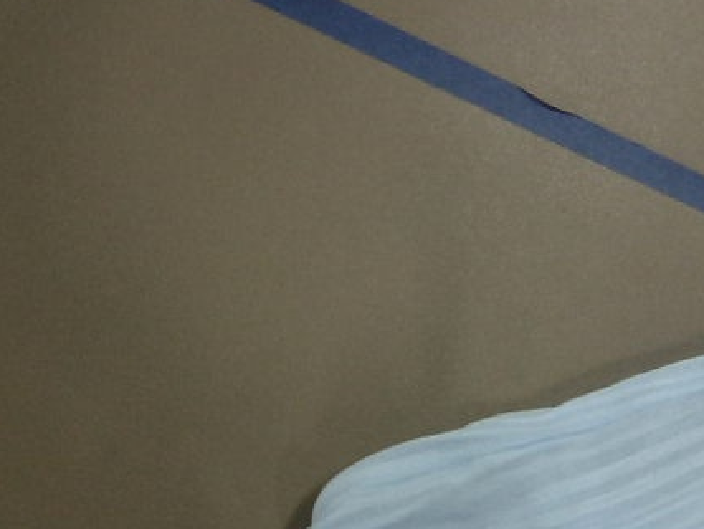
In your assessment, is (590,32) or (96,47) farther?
(590,32)

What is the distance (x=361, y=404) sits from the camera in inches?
6.50

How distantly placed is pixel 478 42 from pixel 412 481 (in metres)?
0.106

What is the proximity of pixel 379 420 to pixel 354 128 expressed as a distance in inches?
2.63

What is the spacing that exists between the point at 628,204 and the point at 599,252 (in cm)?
1.6

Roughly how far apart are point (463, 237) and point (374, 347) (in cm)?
3.4

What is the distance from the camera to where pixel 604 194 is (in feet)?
0.628

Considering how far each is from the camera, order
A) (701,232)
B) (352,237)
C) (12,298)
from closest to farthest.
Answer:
(12,298) → (352,237) → (701,232)

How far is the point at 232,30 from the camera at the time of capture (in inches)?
6.90

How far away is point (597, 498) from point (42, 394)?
0.396 ft

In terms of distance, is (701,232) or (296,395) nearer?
(296,395)

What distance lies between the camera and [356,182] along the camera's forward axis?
0.176 meters

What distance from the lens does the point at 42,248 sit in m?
0.156

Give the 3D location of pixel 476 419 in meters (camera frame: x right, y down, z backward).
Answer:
(0.028, 0.035, -0.171)

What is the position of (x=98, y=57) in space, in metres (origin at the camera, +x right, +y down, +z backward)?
(-0.054, -0.044, -0.166)

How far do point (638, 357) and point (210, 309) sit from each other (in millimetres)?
102

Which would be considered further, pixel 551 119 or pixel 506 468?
pixel 551 119

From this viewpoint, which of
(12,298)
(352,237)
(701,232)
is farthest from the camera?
(701,232)

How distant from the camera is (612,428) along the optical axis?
176mm

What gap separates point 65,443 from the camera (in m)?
0.150

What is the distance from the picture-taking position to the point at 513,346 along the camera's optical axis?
0.177 meters

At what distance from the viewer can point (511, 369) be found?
17.5 cm

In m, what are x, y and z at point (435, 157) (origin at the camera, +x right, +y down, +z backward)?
(0.020, -0.025, -0.182)
